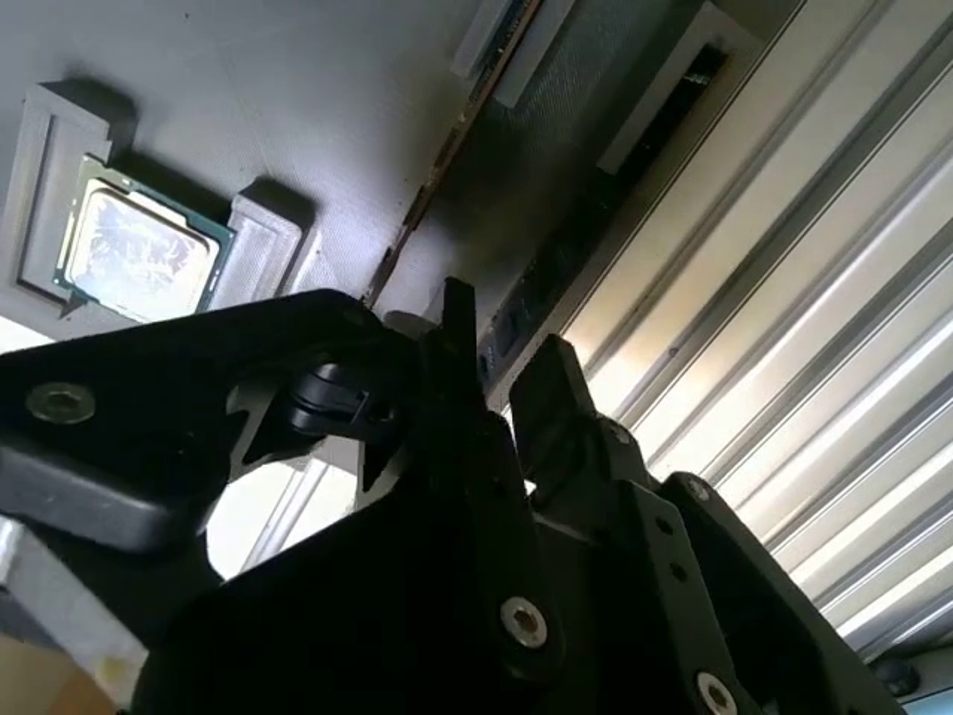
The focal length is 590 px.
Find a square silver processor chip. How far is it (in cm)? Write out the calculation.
Position in the image: (137, 259)
Edges: (74, 234), (207, 281)
Span in pixels = sqrt((207 - 74)**2 + (281 - 234)**2) = 141 px
True span ~ 3.3 cm
Depth = focal length * true span / span in pixels = 590 * 3.3 / 141 = 13.8 cm
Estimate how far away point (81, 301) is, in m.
0.16
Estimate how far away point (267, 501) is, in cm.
20.9
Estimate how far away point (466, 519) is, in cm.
7.3
